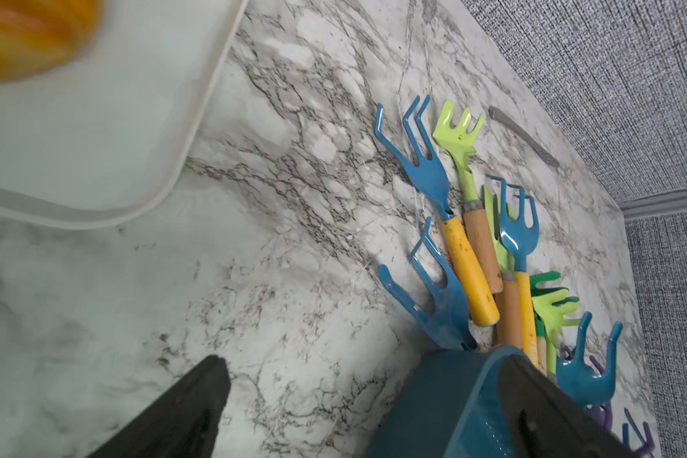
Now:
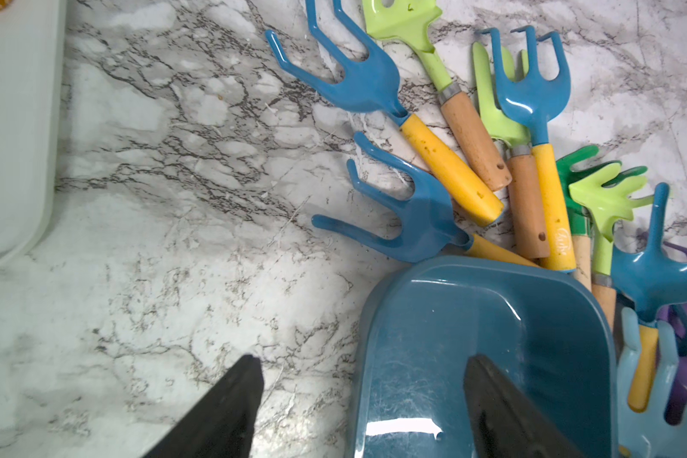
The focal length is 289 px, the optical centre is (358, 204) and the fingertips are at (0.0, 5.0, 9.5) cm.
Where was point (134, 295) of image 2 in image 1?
[216, 303]
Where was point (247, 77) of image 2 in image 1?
[354, 133]
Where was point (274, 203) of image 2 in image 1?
[355, 247]
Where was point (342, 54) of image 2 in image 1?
[417, 146]
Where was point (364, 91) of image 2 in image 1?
[428, 180]
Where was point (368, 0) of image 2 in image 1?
[442, 118]
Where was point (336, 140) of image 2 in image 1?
[404, 210]
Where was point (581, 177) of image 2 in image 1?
[540, 294]
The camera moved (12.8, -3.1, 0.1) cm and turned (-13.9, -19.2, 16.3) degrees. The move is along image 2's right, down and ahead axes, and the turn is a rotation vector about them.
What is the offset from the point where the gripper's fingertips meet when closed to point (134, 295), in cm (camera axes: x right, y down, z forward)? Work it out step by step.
Match in image 1: (216, 303)
Lens distortion: small
With the camera's turn undone = (216, 303) rotated by (13.9, 19.2, -16.3) degrees = (345, 243)
Disparity in x = 345 - 134 = 211 px
Pixels from centre = 345 - 358 = -13 px
Depth = (focal length * move right - pixels from centre * move ahead) / disparity = (289 * 12.8 - (-13) * 0.1) / 211 = (3699.2 - (-1.3)) / 211 = 3700.5 / 211 = 17.5 cm
Right of the camera: about -13.6 cm
Down from the camera: about 5.1 cm
From the fingertips = (right, down, depth) - fingertips = (-13.6, 5.1, 17.5) - (0.0, 5.0, 9.5) = (-13.6, 0.1, 8.0) cm
Between the fingers? no
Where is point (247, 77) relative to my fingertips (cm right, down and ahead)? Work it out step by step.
Match in image 1: (354, 133)
Lens distortion: small
With the camera's turn undone = (354, 133) rotated by (13.9, 19.2, -16.3) degrees = (423, 37)
Disparity in x = 423 - 247 = 176 px
Pixels from centre = 423 - 358 = 65 px
Depth = (focal length * move right - pixels from centre * move ahead) / disparity = (289 * 12.8 - 65 * 0.1) / 176 = (3699.2 - 6.5) / 176 = 3692.7 / 176 = 21.0 cm
Right of the camera: about -8.1 cm
Down from the camera: about -8.7 cm
From the fingertips = (right, down, depth) - fingertips = (-8.1, -8.7, 21.0) - (0.0, 5.0, 9.5) = (-8.1, -13.7, 11.5) cm
Between the fingers? no
